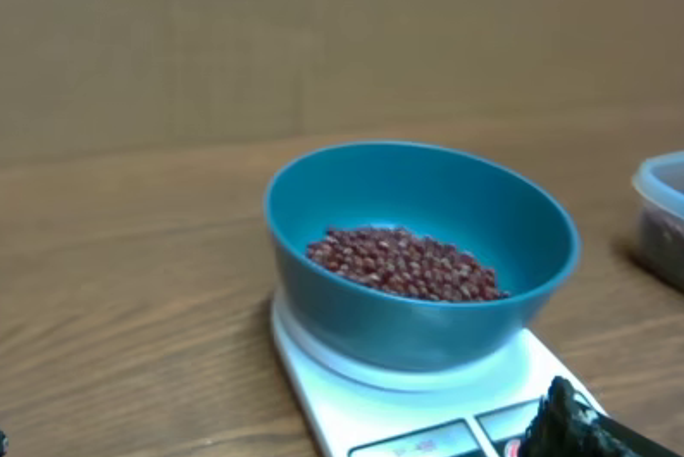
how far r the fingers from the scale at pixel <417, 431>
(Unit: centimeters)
The gap is 21.3 cm.

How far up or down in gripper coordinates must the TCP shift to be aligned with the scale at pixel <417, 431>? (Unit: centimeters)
It's 14.6 cm down in the gripper's frame.

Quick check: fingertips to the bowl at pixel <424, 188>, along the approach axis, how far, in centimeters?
The bowl at pixel <424, 188>: 28.6 cm.

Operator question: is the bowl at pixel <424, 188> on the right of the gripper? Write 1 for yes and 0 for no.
1

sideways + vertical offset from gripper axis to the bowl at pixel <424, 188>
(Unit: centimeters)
It's 10.1 cm right and 7.4 cm down.

